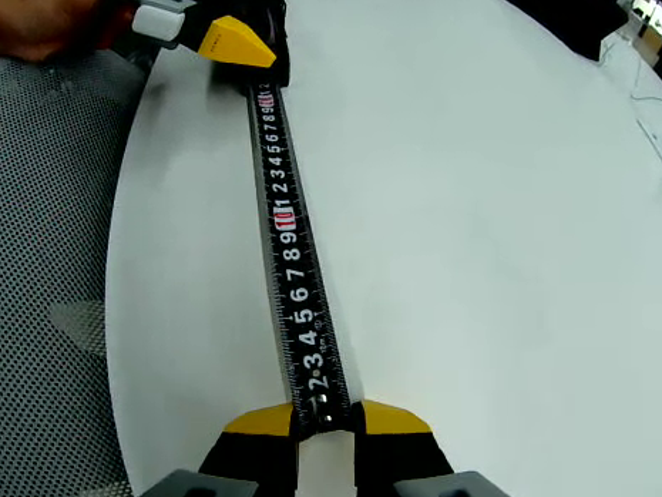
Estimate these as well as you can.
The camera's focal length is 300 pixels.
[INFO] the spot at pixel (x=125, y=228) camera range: 16 centimetres
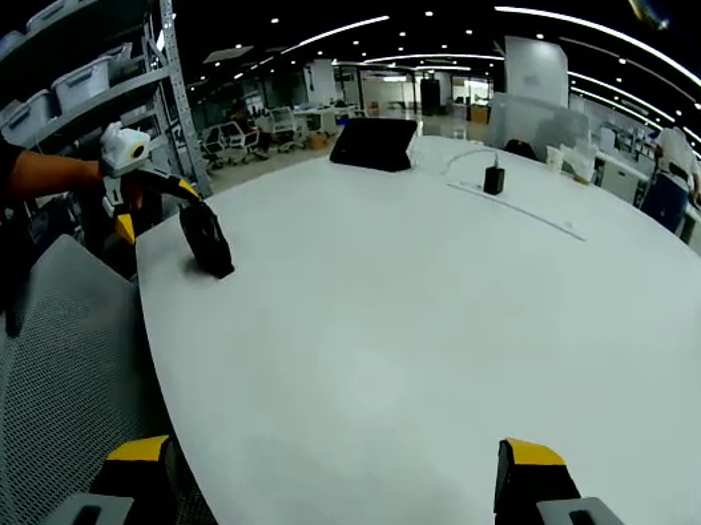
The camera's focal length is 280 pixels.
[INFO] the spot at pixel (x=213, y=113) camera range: 449 centimetres
